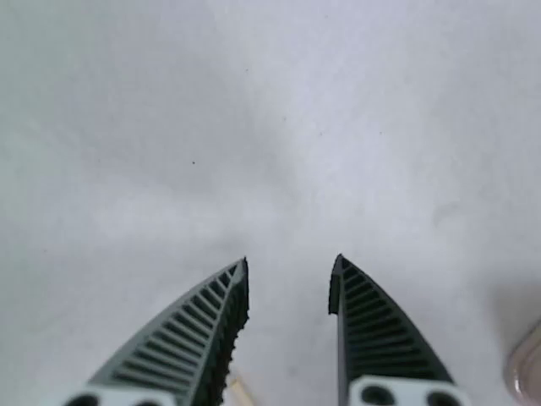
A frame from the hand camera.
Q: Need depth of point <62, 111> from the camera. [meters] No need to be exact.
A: 0.15 meters.
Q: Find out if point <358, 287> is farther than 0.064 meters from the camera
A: Yes.
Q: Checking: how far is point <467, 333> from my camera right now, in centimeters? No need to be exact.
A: 17 centimeters.
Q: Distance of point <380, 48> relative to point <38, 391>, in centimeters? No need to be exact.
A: 20 centimeters.
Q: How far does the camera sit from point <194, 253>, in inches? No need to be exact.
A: 6 inches.
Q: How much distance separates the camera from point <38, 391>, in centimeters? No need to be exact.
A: 16 centimeters.
